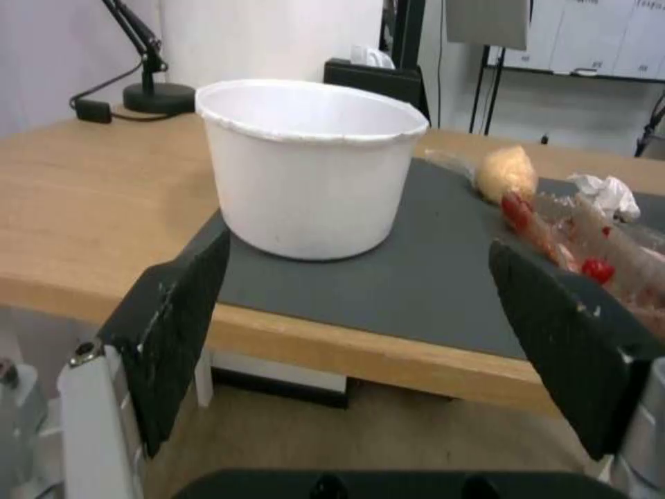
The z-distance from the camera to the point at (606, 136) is 280.1 cm.
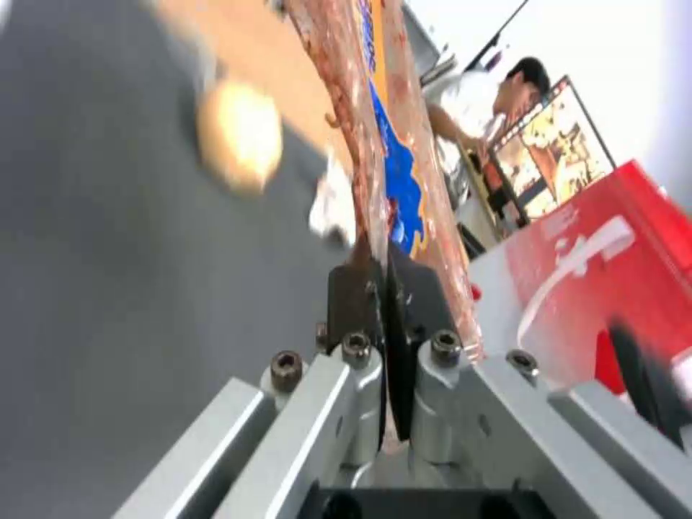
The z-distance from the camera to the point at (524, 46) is 318.9 cm.
